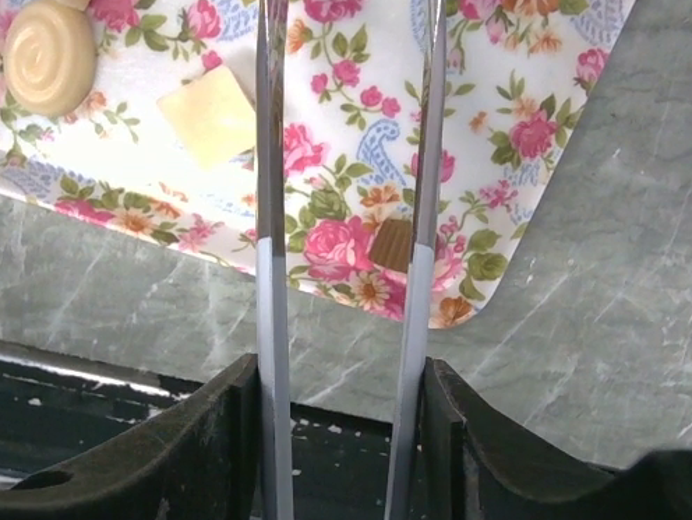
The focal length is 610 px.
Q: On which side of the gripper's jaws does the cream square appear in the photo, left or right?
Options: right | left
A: left
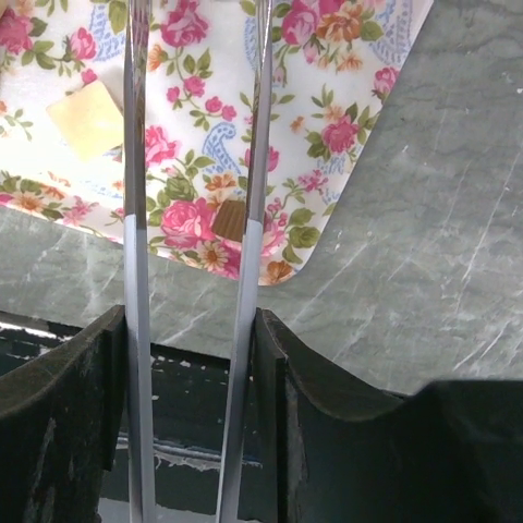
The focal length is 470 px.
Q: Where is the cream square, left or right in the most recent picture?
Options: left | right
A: left
